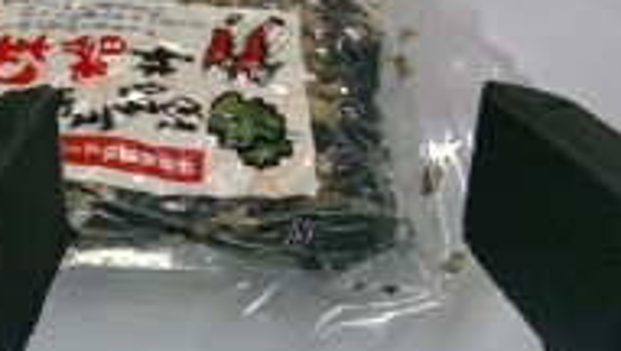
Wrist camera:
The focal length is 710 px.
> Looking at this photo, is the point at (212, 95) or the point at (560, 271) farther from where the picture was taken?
The point at (212, 95).
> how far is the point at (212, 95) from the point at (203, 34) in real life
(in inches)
Roughly 1.4 inches.
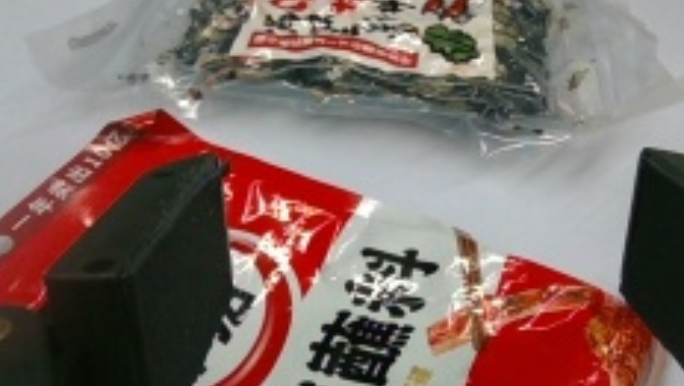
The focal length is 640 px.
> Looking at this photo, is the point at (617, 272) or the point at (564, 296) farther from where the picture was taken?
The point at (617, 272).
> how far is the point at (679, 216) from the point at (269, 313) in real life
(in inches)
Roughly 5.3 inches.
